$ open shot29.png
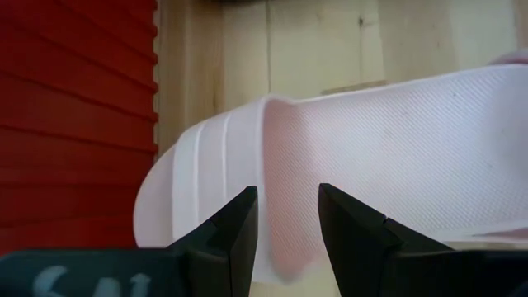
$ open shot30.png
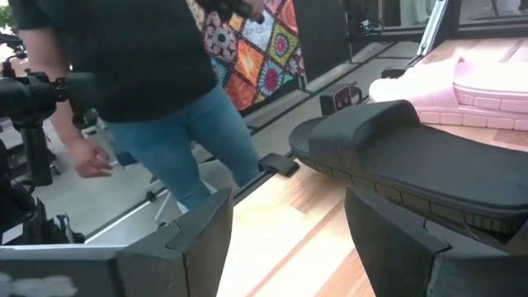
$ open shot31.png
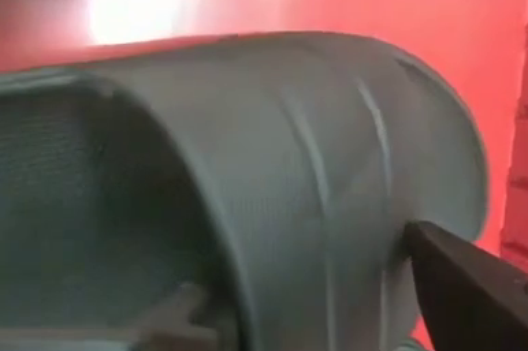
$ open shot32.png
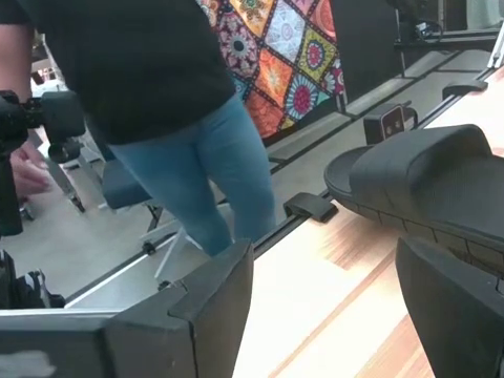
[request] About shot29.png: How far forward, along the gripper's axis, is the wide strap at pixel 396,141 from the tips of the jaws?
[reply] 4.0 centimeters from the fingertips.
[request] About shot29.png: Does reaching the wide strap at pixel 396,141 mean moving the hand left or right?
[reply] Right!
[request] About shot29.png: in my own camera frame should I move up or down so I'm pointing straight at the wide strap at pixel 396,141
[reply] Head up to aim at the wide strap at pixel 396,141.
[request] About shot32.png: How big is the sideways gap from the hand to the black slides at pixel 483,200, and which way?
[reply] Estimate: 12.1 centimeters to the right.
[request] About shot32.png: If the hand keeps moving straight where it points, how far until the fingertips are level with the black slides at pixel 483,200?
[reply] Roughly 12.2 centimeters ahead of the tips.
